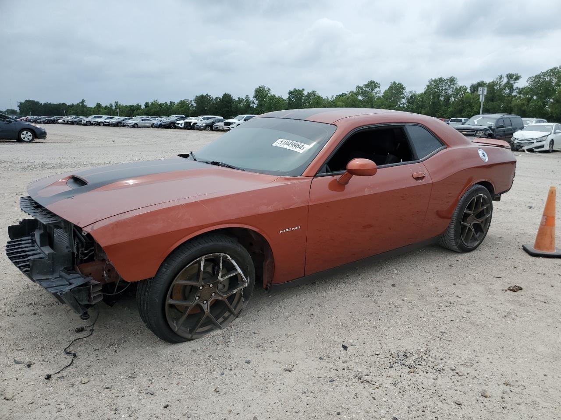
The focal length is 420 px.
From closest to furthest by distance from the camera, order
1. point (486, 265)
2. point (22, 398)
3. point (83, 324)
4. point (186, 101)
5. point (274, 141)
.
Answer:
point (22, 398) < point (83, 324) < point (274, 141) < point (486, 265) < point (186, 101)

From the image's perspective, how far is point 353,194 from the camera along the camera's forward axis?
3279mm

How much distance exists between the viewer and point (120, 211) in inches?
96.5

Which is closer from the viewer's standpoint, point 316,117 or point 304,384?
point 304,384

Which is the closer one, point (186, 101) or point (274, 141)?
point (274, 141)

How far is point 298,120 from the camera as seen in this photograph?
12.2 feet

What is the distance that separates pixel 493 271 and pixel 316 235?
2147 millimetres

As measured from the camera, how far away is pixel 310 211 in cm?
306

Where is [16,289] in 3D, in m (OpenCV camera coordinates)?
(-2.21, 0.67, 3.48)

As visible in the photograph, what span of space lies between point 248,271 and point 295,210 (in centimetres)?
55

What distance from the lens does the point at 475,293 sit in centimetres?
364

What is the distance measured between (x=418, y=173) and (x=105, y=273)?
2748 mm

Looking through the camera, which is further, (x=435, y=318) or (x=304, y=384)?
(x=435, y=318)

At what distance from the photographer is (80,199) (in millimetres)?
2695

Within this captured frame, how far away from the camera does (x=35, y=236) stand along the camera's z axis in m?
3.09

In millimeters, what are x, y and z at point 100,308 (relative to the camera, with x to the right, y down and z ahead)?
(-1380, 758, 3186)

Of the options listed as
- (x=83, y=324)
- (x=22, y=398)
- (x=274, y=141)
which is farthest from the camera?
(x=274, y=141)

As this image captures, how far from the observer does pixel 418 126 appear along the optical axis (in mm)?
4074

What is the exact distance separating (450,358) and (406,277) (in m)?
1.29

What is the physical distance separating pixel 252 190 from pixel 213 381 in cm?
123

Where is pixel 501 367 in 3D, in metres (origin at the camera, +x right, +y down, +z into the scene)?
(1.38, 0.99, 2.59)

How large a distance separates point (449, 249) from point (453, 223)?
0.43m

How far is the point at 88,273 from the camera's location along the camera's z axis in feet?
8.59
